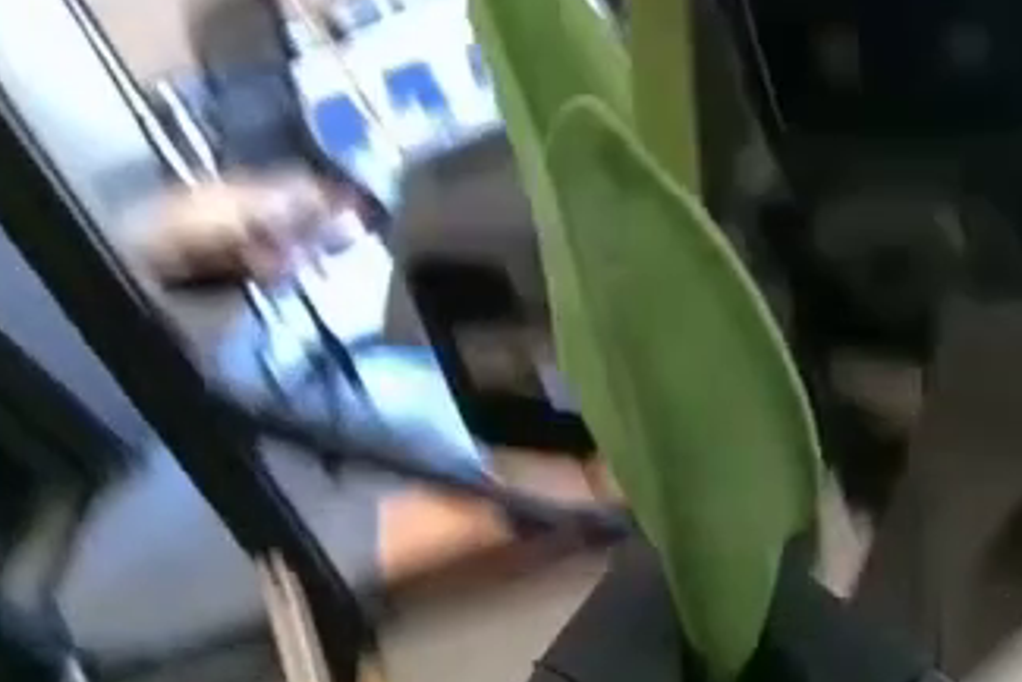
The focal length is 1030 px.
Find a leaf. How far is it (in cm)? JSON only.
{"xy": [680, 366], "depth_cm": 7.9}
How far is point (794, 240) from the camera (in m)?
0.17
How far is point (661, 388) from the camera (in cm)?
7.9
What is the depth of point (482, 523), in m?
0.81
